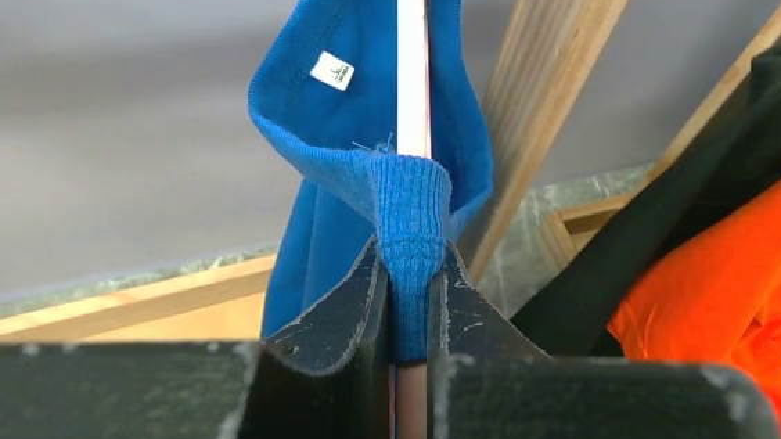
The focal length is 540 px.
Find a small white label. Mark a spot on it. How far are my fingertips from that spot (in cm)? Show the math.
Where the fingertips would meet: pixel (419, 249), depth ≈ 14.9 cm
Small white label: pixel (334, 71), depth ≈ 20.4 cm
Forward = object depth - fingertip depth = 20.4 - 14.9 = 5.5 cm
Right of the fingertips ≈ -3.4 cm
Down from the fingertips ≈ -6.0 cm
Total distance = √(forward² + right² + down²) = √(5.5² + (-3.4)² + (-6.0)²) = 8.8 cm
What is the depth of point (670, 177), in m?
0.30
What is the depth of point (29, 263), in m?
0.51
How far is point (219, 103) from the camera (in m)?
0.44
